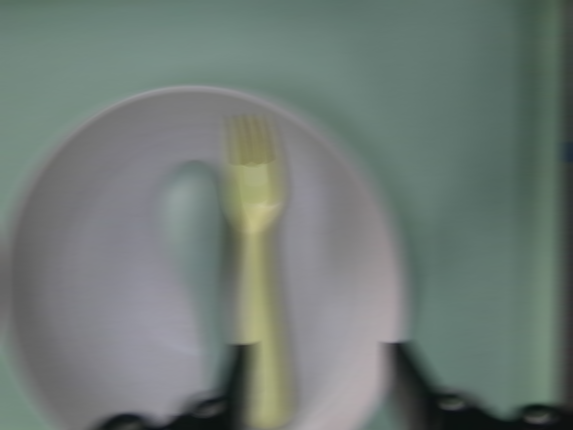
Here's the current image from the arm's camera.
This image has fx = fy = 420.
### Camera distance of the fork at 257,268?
Approx. 0.213 m.

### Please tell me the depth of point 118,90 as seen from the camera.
Approx. 0.222 m.

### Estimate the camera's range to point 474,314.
Approx. 0.215 m.

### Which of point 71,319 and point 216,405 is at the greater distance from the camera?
Point 71,319.

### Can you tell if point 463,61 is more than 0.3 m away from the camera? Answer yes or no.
No.

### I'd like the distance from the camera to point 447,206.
Approx. 0.214 m.

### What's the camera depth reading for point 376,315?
Approx. 0.204 m.

